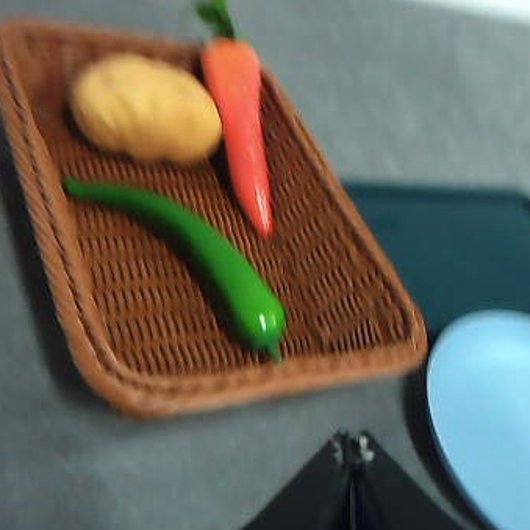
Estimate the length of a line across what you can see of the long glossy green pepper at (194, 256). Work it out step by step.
True size: about 14.0 cm
Opposite edges: (111, 183), (284, 335)
Apparent size = sqrt((284 - 111)^2 + (335 - 183)^2) = 230 px
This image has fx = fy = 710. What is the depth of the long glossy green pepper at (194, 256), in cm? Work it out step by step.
Distance from the camera = focal length * true size / apparent size = 710 * 14.0 / 230 = 43.2 cm
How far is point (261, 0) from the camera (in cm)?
72.9
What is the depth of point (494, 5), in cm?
101.8
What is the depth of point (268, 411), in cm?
40.0
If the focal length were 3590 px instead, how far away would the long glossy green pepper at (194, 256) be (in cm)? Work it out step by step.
Distance from the camera = focal length * true size / apparent size = 3590 * 14.0 / 230 = 218.5 cm
